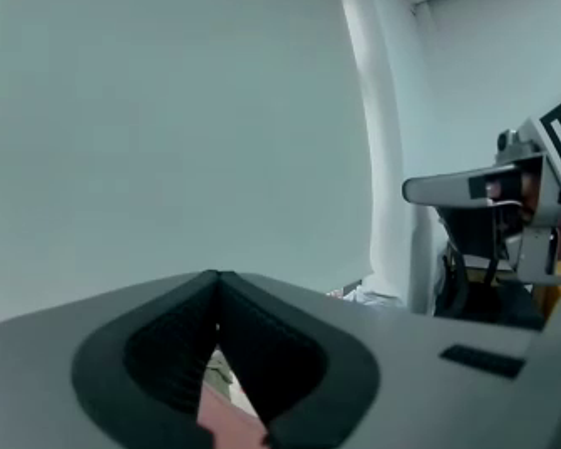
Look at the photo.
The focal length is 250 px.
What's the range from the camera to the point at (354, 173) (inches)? 53.8
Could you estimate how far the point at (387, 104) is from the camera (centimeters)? 129.6
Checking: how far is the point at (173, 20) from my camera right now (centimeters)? 60.5
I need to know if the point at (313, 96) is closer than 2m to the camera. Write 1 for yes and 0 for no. 1
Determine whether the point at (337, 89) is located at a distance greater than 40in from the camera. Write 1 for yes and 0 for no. 1
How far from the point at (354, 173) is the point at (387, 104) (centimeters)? 42.7
